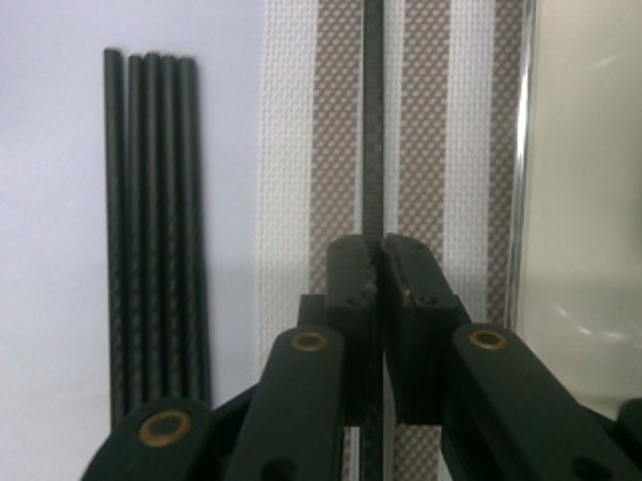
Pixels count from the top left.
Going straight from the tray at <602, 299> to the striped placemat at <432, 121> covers 2.4 in.
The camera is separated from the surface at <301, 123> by 4.5 in.
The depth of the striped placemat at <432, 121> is 4.4 in.
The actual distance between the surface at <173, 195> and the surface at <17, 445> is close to 3.3 in.
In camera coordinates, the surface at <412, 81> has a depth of 4.4 in.
